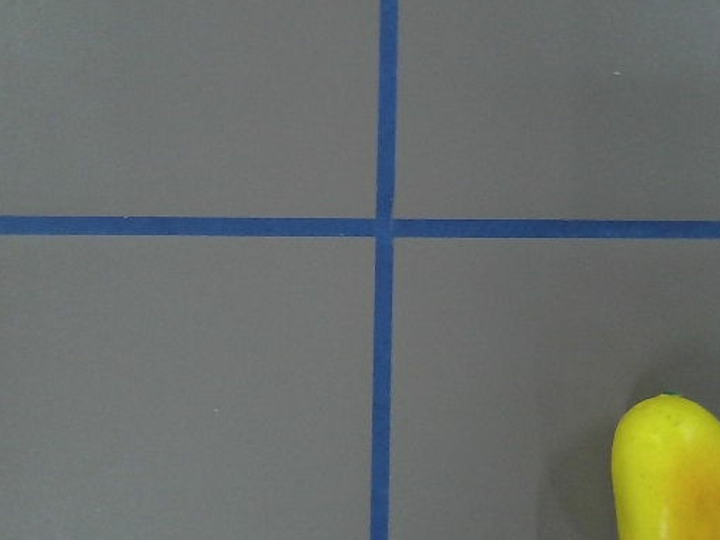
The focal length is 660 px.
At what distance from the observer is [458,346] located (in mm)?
361

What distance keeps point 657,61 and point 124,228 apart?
30.5 centimetres

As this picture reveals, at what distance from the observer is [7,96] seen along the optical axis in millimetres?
362

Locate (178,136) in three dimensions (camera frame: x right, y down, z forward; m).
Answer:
(-0.098, -0.072, 0.362)

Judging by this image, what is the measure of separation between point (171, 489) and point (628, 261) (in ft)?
0.916

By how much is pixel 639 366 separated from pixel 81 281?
1.012ft

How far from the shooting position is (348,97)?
14.32 inches

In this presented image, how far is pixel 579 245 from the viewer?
1.192 feet

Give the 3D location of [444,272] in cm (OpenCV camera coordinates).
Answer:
(4.6, 0.2, 36.2)

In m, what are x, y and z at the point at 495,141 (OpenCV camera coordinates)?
(0.074, -0.070, 0.364)

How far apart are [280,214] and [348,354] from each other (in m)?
0.085

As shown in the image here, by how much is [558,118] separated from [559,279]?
0.088 m

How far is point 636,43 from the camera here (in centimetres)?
36.7

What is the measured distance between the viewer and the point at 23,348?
358 mm

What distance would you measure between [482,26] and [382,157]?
0.295 feet

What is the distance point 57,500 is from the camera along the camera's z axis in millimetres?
356

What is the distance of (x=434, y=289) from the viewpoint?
36.2cm

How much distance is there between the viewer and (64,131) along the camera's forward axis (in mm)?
361
